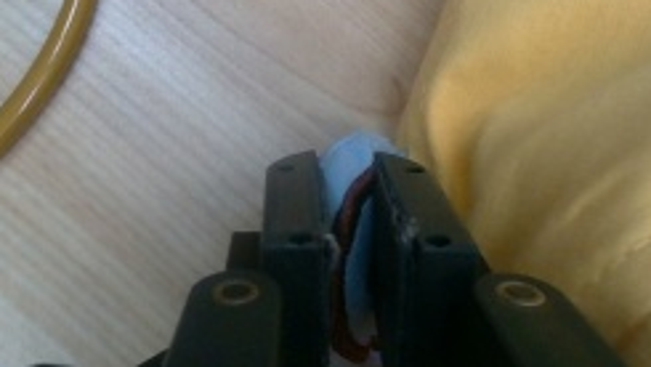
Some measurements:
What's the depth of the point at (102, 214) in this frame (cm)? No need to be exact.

Approximately 11 centimetres.

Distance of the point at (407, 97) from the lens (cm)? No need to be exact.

Approximately 12 centimetres.

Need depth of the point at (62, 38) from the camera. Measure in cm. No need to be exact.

Approximately 11 centimetres.

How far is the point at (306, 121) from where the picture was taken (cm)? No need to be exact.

Approximately 13 centimetres.

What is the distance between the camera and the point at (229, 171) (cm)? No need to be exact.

Approximately 12 centimetres.

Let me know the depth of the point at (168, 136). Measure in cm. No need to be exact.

Approximately 11 centimetres.

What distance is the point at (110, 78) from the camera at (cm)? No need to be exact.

Approximately 11 centimetres.

